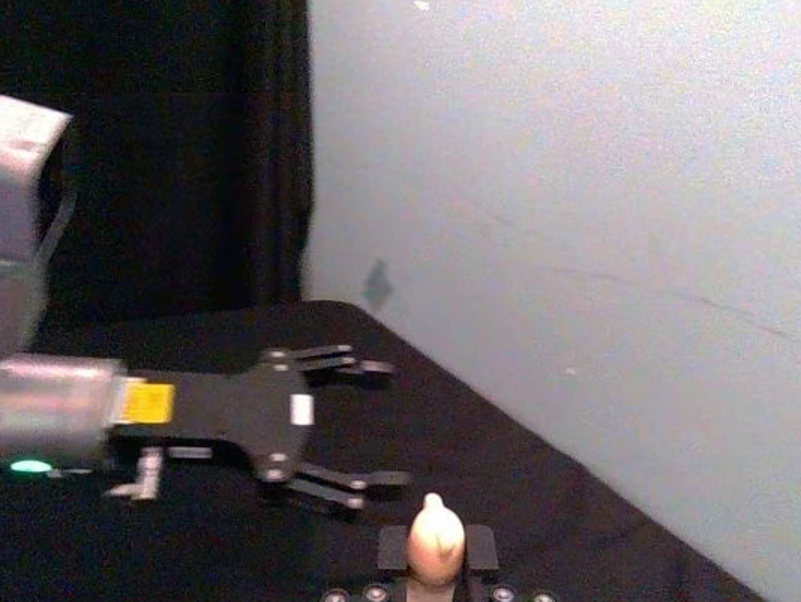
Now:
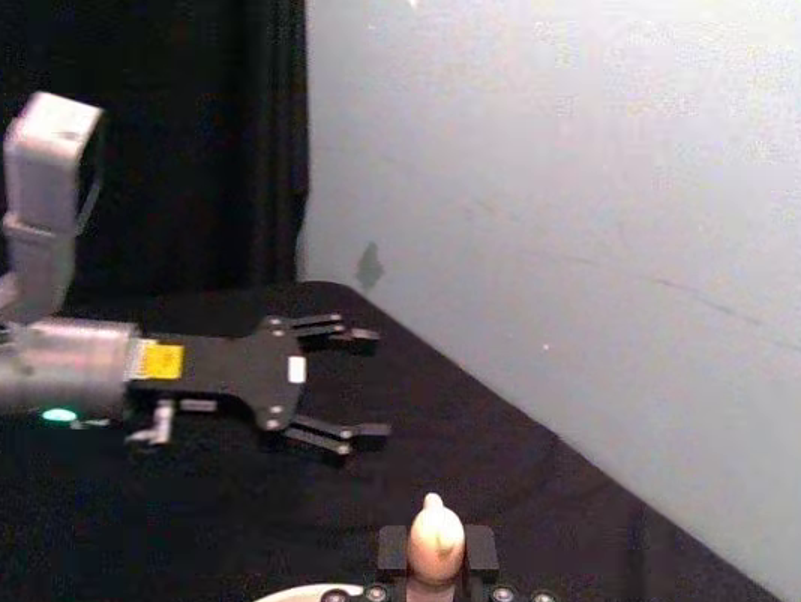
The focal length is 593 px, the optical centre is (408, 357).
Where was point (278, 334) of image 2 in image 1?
[281, 368]
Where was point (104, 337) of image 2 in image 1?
[80, 376]
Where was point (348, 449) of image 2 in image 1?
[361, 502]
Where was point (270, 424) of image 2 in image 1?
[272, 474]
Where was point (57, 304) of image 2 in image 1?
[25, 339]
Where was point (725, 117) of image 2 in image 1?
[779, 120]
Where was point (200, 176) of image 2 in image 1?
[200, 190]
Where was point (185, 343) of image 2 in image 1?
[175, 381]
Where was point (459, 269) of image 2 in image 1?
[475, 286]
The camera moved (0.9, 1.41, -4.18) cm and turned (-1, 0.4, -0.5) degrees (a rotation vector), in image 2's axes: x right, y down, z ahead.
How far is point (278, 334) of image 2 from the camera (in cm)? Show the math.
In image 1: (281, 368)
Lens distortion: small
With the camera's turn undone = (281, 368) rotated by (1, -0.4, 0.5) degrees = (277, 357)
Parallax in y = 357 - 334 = 23 px
Pixels from centre = 357 - 357 = 0 px
Depth = (focal length · move down - pixels from centre · move ahead) / parallax = (593 · 1.41 - 0 · (-4.18)) / 23 = (836.13 - 0) / 23 = 836.13 / 23 = 36.4 cm
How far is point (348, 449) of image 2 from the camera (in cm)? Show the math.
In image 1: (361, 502)
Lens distortion: small
With the camera's turn undone = (361, 502) rotated by (1, -0.4, 0.5) degrees = (356, 491)
Parallax in y = 491 - 449 = 42 px
Pixels from centre = 491 - 357 = 134 px
Depth = (focal length · move down - pixels from centre · move ahead) / parallax = (593 · 1.41 - 134 · (-4.18)) / 42 = (836.13 - (-560.12)) / 42 = 1396.25 / 42 = 33.2 cm
